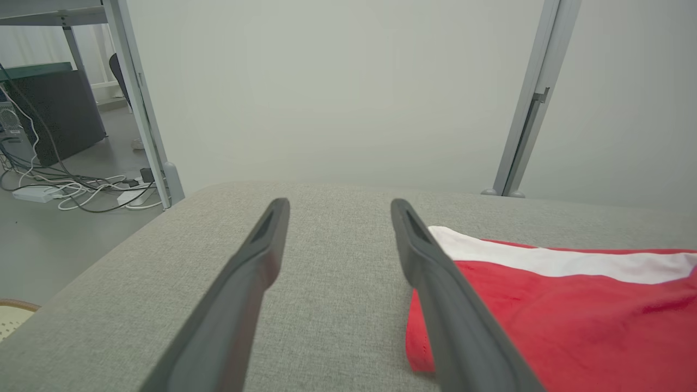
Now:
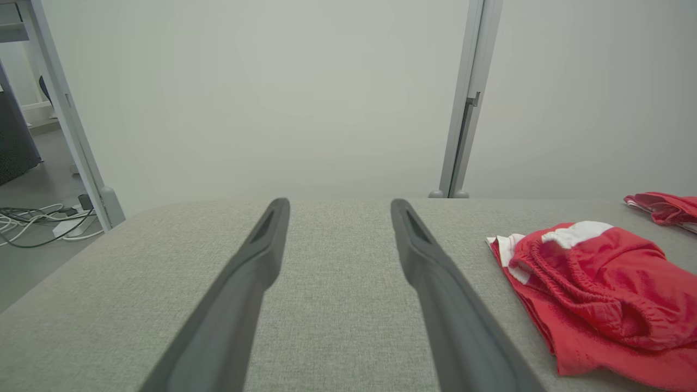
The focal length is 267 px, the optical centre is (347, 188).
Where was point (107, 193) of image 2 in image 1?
[169, 168]
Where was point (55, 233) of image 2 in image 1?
[119, 201]
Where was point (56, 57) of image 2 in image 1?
[132, 38]
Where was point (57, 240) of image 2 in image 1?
[120, 208]
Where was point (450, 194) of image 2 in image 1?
[504, 192]
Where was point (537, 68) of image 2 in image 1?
[617, 63]
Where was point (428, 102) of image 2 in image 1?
[491, 94]
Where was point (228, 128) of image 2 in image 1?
[285, 113]
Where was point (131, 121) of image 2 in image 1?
[196, 102]
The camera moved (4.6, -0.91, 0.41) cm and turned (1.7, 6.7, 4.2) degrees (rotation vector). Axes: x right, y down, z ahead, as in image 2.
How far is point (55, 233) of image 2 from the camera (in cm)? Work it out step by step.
Match in image 1: (119, 201)
Lens distortion: too large to triangulate
Depth ≈ 100.7 cm
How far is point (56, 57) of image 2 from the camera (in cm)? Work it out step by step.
Match in image 1: (132, 38)
Lens distortion: too large to triangulate
Depth ≈ 62.3 cm
